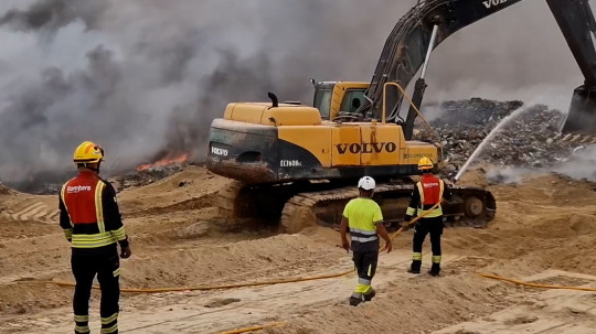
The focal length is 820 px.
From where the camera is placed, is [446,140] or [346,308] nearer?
[346,308]

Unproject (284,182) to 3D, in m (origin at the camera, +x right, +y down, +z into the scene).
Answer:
(-0.21, 0.23, 12.54)

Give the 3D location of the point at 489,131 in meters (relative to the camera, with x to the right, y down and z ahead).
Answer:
(5.33, -0.98, 22.61)

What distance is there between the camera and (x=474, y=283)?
9.25 metres

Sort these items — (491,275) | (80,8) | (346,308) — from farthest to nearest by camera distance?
(80,8) → (491,275) → (346,308)

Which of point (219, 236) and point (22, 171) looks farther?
point (22, 171)

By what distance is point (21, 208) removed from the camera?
628 inches

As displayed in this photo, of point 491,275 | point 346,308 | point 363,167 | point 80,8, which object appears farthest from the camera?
point 80,8

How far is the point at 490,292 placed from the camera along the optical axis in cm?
916

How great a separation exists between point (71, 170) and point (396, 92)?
1043 centimetres

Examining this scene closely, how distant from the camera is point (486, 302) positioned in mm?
8866

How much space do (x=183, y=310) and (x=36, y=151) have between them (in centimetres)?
1357

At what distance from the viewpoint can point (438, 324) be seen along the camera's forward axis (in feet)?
26.4

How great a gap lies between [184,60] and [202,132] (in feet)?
8.60

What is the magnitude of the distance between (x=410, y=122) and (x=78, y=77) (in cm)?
1230

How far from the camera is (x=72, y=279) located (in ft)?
32.2

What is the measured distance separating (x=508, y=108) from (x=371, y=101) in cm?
1454

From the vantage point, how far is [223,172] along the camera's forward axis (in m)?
12.5

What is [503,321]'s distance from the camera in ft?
27.1

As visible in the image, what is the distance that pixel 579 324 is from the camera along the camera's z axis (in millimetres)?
8164

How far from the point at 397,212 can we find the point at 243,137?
8.54 ft

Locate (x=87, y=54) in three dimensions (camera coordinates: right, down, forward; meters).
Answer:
(-5.90, -3.17, 23.36)

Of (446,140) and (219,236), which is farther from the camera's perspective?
(446,140)
